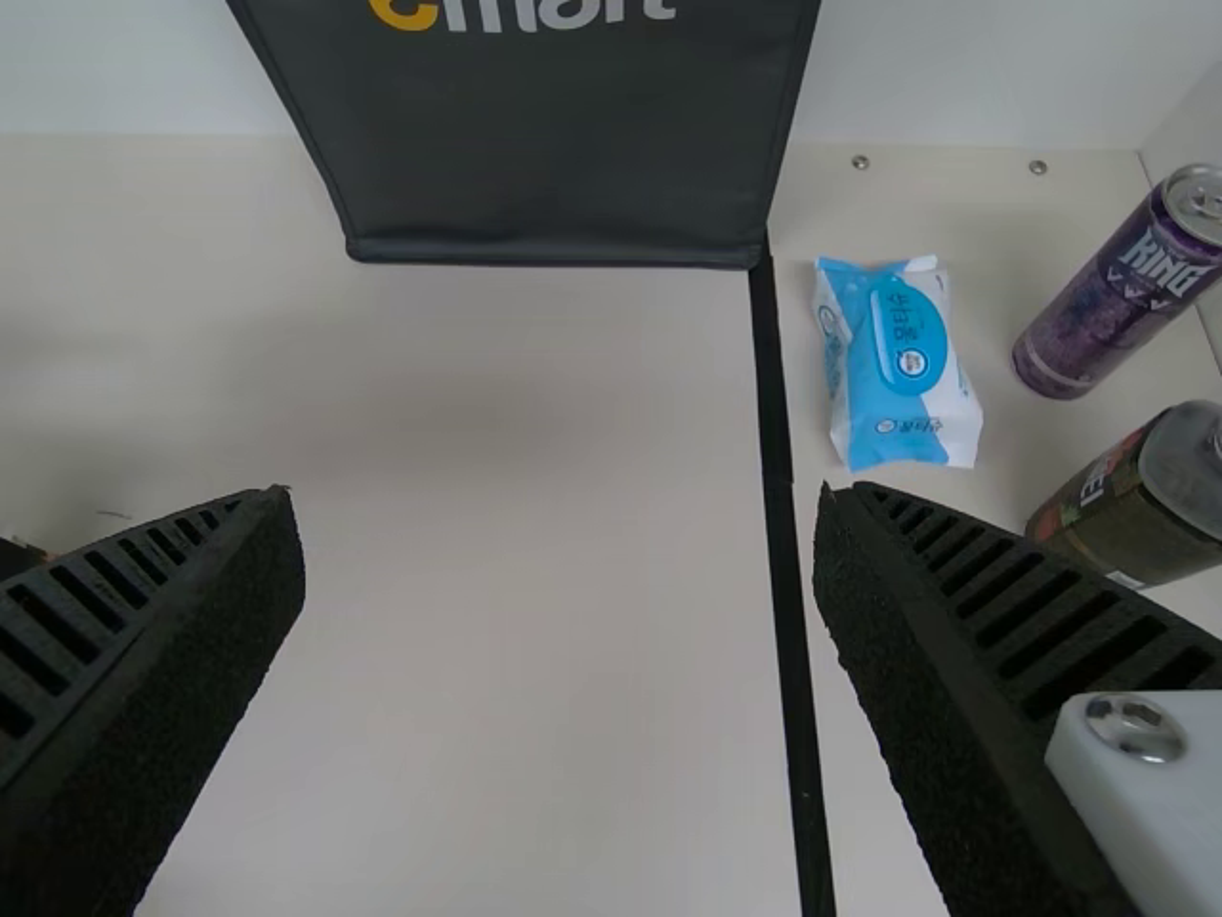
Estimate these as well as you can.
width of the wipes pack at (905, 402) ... 77 millimeters.
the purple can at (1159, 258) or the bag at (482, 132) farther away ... The bag.
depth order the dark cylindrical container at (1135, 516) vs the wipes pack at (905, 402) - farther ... The wipes pack.
